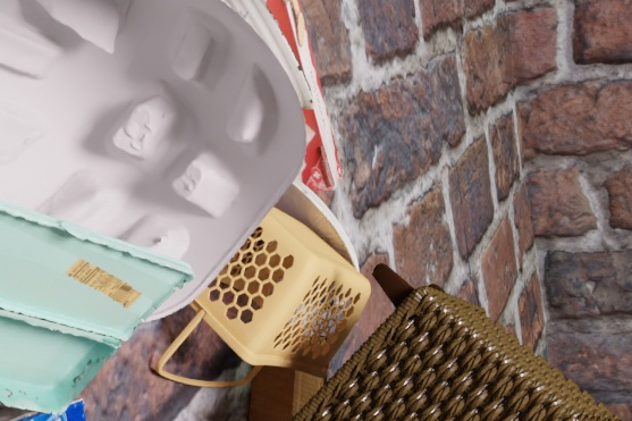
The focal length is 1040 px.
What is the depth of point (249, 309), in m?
0.863
